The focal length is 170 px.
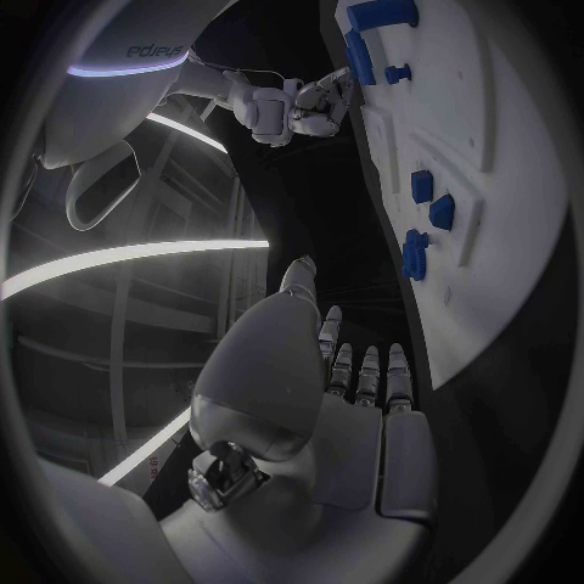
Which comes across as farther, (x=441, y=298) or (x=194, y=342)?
(x=194, y=342)

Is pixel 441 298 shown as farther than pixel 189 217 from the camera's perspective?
No

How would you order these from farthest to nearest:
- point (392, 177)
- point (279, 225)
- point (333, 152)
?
1. point (279, 225)
2. point (333, 152)
3. point (392, 177)

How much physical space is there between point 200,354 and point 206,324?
355 millimetres

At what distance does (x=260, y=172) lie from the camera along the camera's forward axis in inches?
47.91

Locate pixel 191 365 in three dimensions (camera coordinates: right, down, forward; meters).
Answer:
(-1.323, 0.753, 1.810)

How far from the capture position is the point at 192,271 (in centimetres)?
209.5

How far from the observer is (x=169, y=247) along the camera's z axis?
1.33 m

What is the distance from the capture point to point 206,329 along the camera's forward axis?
207.8 cm

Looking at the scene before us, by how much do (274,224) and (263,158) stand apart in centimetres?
50.6

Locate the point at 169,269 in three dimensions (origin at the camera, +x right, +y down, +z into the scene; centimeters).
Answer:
(-165.9, -25.1, 182.4)

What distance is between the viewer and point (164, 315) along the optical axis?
1.64 m

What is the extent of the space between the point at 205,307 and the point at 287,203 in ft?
5.61

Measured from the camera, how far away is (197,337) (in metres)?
2.01

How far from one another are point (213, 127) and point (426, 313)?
5.339 feet

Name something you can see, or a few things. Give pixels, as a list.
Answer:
- board [516, 219]

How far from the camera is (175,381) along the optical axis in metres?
1.71

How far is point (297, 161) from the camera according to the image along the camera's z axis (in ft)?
3.54
